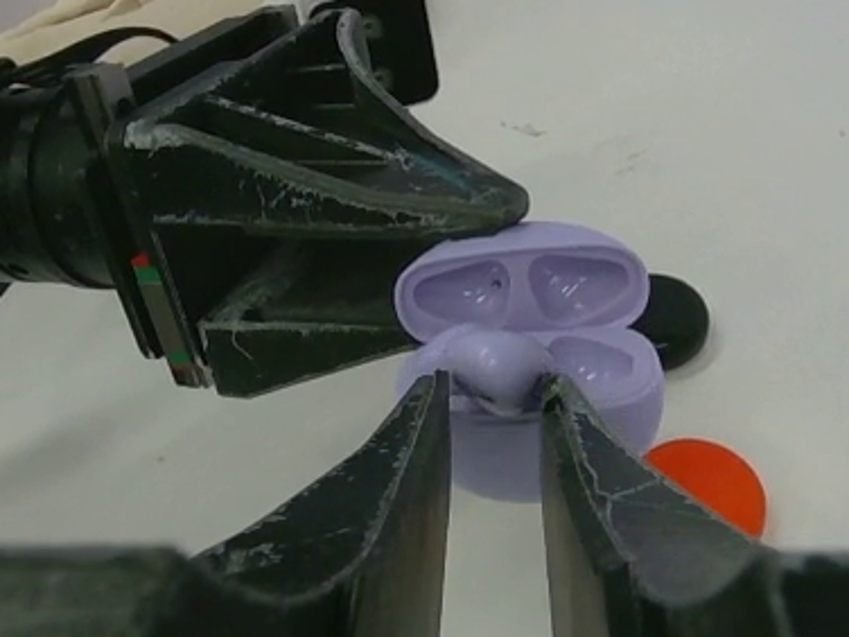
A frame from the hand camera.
Input: On a slide of this picture viewed from its reverse side, which way from the black disc @ x=680, y=321 is the lilac earbud @ x=506, y=371, right or left?
Output: right
Input: A cursor meant for the lilac earbud @ x=506, y=371 was placed on the black disc @ x=680, y=321 by mistake. Which direction, as seen in this photo, corrects it: left or right?
Output: left
Input: With two side-by-side cameras at this spot, which would have the bigger pixel offset between views: the lilac earbud @ x=506, y=371 or the black disc @ x=680, y=321?
Output: the lilac earbud
